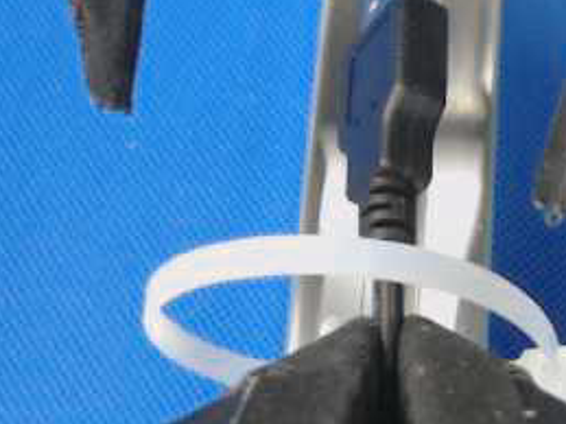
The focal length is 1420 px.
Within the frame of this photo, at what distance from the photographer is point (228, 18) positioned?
27.0 centimetres

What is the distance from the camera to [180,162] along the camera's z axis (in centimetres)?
25.4

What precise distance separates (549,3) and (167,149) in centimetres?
7.9

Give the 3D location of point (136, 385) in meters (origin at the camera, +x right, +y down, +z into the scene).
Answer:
(-0.024, 0.028, 0.233)

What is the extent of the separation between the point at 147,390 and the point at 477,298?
0.086 metres

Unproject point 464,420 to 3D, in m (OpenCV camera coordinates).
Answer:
(0.015, 0.017, 0.113)

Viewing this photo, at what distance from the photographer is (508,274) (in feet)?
0.800

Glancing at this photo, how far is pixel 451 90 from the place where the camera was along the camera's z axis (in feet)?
0.760

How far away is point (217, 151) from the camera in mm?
256

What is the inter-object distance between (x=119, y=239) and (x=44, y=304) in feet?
0.056

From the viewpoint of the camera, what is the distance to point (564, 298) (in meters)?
0.242

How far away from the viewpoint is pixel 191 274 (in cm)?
16.0

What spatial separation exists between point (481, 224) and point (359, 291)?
23 millimetres

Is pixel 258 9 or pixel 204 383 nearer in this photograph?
pixel 204 383

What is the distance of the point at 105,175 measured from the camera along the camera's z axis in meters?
0.253

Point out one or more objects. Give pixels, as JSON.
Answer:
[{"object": "wire", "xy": [390, 300]}]
